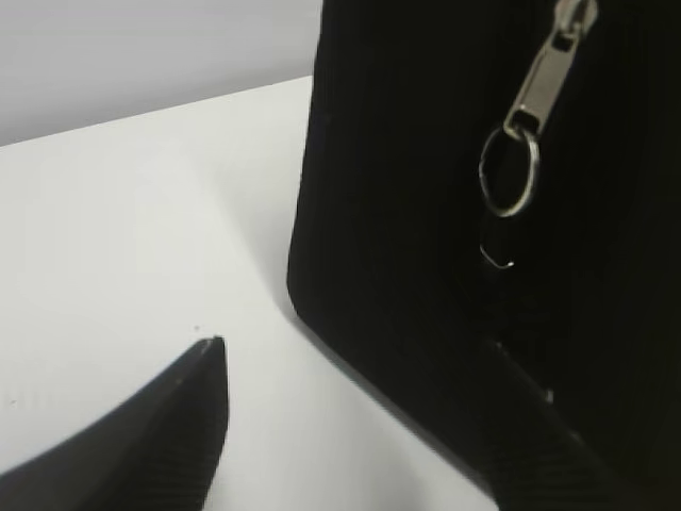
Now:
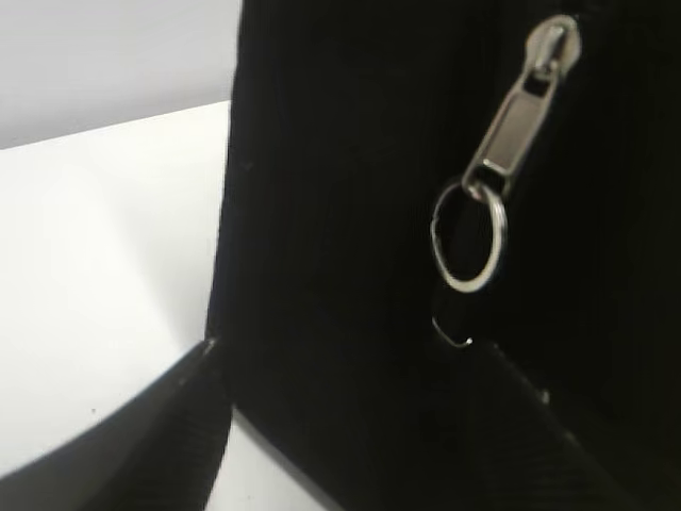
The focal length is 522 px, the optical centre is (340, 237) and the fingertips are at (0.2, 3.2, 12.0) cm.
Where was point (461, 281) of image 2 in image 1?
[502, 209]
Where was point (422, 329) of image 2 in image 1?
[470, 256]
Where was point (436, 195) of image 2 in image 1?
[483, 139]
